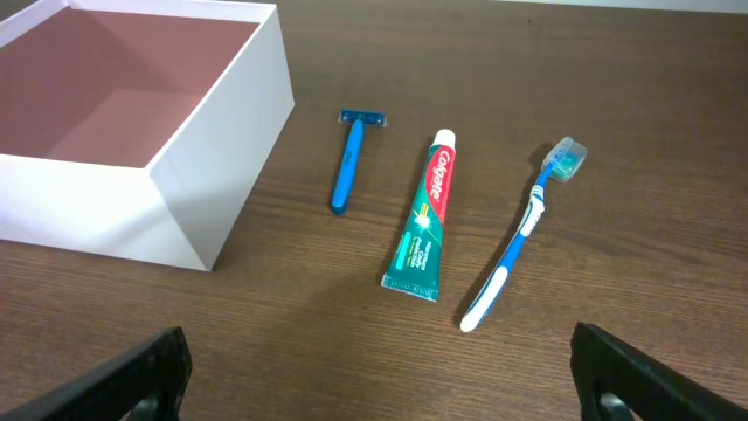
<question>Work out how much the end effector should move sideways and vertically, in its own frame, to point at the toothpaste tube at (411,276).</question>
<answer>right: 1.0 inches, then down: 2.5 inches</answer>
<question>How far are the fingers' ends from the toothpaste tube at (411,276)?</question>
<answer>about 5.6 inches</answer>
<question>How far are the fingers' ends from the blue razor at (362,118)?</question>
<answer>about 10.7 inches</answer>
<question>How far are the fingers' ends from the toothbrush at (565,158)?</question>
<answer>about 10.4 inches</answer>
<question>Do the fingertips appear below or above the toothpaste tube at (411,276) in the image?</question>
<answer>below</answer>
